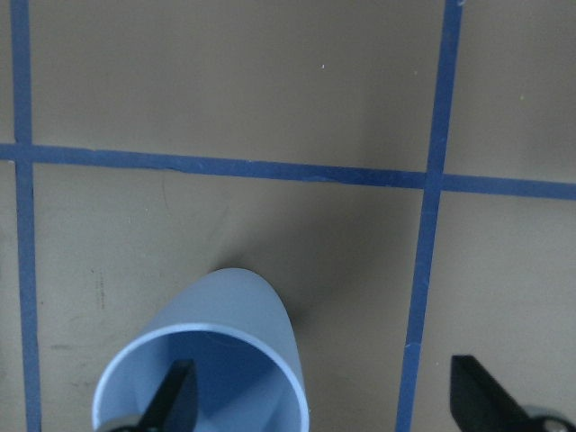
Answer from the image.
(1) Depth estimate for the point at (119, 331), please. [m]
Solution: Looking through the camera, the point at (119, 331) is about 0.255 m away.
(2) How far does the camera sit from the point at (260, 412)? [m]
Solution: The distance from the camera to the point at (260, 412) is 0.205 m.
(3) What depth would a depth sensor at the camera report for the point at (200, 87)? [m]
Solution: The point at (200, 87) is at a depth of 0.230 m.
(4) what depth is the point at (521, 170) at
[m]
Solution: The point at (521, 170) sits 0.239 m from the camera.
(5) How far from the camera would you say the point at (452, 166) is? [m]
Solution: The camera is separated from the point at (452, 166) by 0.238 m.
